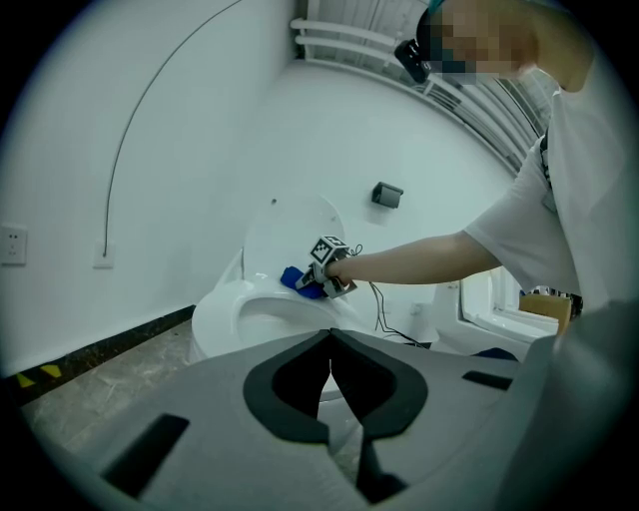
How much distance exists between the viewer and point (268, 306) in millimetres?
424

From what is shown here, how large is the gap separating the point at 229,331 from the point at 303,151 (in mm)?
1073

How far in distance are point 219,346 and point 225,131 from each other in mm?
1170

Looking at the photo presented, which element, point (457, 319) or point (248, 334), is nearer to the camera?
point (248, 334)

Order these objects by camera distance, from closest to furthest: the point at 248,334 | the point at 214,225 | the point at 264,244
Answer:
the point at 248,334 < the point at 264,244 < the point at 214,225

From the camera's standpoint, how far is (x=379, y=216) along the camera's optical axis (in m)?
0.93

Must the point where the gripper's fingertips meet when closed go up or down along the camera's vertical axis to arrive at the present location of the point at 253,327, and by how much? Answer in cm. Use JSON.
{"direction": "down", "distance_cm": 15.3}

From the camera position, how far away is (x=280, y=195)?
0.56 meters

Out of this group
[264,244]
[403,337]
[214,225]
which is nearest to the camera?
[264,244]

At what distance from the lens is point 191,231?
709 millimetres

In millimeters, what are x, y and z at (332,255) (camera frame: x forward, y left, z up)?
(375, -26, -3)

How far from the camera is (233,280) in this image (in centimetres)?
41.2

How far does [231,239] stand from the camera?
84.4cm

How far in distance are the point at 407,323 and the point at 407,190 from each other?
0.96m

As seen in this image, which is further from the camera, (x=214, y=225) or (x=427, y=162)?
(x=427, y=162)

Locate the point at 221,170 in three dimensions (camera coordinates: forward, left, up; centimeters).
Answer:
(82.2, 68.1, 57.0)

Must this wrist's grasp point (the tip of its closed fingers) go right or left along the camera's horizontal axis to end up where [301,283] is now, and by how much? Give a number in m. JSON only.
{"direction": "left", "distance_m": 0.072}

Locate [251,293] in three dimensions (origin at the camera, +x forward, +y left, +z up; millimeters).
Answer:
(363, 185, -101)

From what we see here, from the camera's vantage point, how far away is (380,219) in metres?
0.93

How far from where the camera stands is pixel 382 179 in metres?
0.94

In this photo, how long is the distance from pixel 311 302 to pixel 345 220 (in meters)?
0.62

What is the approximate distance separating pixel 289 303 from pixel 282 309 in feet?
0.11

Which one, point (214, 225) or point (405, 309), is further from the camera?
point (405, 309)

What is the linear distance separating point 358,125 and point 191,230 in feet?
4.48

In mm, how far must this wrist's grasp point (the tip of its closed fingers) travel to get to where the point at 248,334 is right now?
349

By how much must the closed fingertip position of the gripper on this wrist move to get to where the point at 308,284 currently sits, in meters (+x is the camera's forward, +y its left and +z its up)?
(0.319, 0.050, -0.034)

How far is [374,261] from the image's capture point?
0.33 meters
